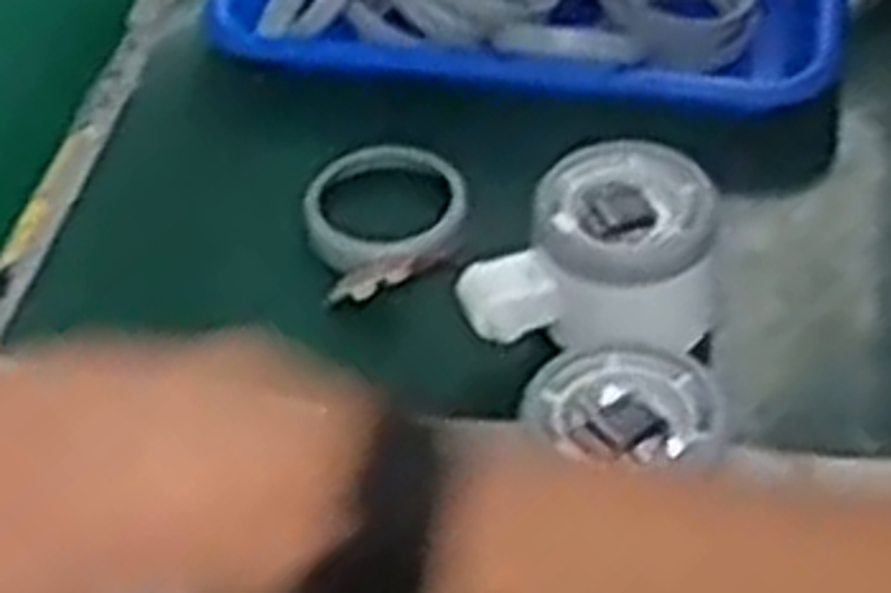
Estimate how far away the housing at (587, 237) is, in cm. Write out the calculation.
Edges: (456, 281), (716, 281)
Physical size ≈ 8.5 cm
Size in pixels = 716 − 456 = 260 px
Focal length ≈ 1830 px
Depth = focal length × physical size ÷ size in pixels = 1830 × 8.5 ÷ 260 = 59.8 cm
